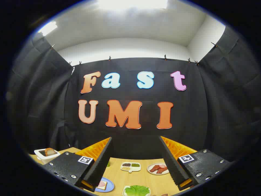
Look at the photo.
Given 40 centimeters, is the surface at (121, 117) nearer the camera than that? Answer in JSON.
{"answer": false}

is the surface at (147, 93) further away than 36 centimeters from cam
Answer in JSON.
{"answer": true}

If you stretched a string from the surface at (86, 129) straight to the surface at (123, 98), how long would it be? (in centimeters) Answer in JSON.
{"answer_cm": 59.9}

